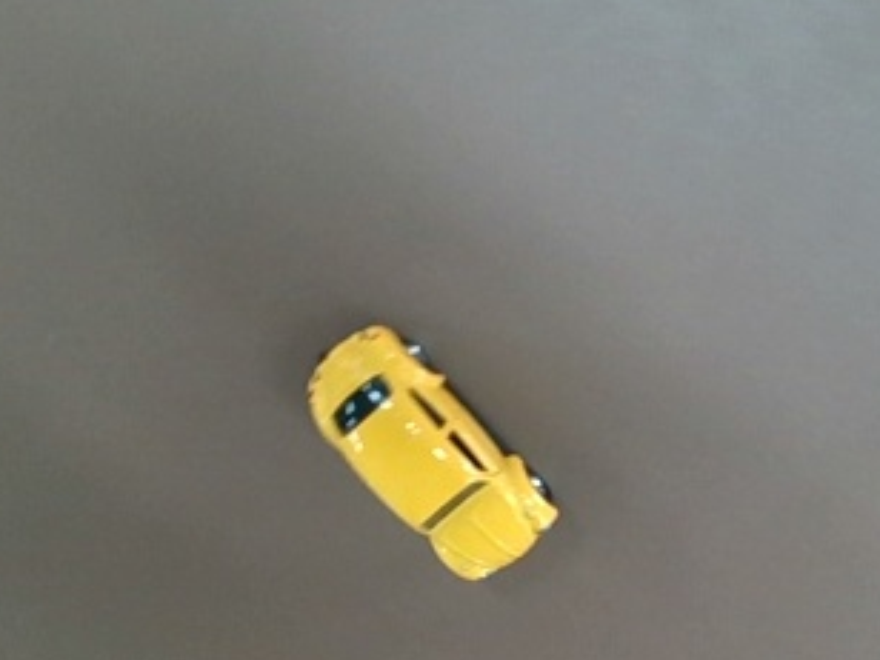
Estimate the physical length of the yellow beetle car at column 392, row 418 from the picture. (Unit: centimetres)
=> Around 10.5 centimetres, longest side.
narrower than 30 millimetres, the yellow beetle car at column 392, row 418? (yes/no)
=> No.
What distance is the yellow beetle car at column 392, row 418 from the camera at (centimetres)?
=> Estimated at 39.9 centimetres.
